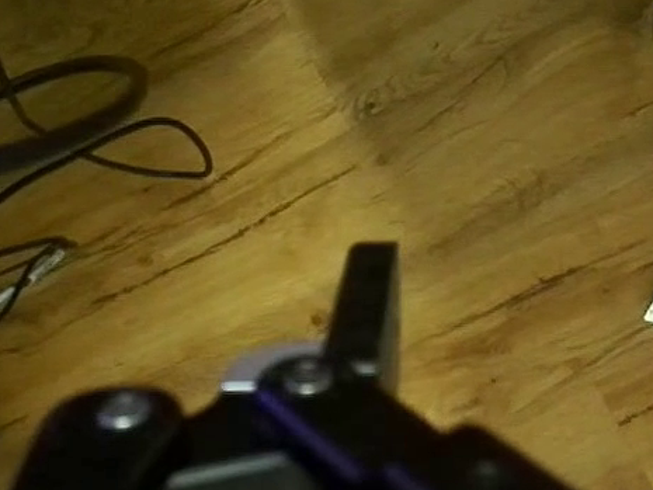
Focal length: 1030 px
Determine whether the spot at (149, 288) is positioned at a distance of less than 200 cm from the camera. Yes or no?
yes
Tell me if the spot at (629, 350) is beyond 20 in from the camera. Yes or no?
yes
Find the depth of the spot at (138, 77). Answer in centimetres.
101.0 cm
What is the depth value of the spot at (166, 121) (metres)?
1.034 m
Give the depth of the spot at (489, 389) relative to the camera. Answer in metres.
1.051 m
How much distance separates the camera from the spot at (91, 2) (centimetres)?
101.4 cm
